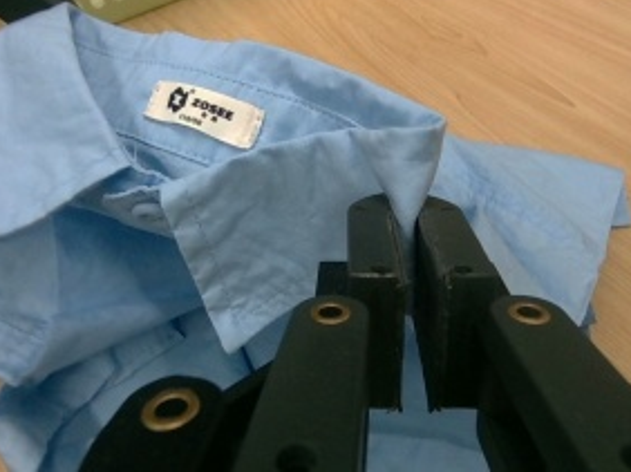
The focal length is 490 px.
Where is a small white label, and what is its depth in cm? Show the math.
Location: (189, 106)
Opposite edges: (199, 129), (212, 91)
Size in pixels = √((212 - 199)² + (129 - 91)²) = 40 px
Actual size ≈ 1.2 cm
Depth = focal length × actual size / size in pixels = 490 × 1.2 / 40 = 14.7 cm
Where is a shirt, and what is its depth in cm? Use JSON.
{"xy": [36, 204], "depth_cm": 10.3}
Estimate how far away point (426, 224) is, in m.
0.096
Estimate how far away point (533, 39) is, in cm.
35.5
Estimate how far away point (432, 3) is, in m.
0.382
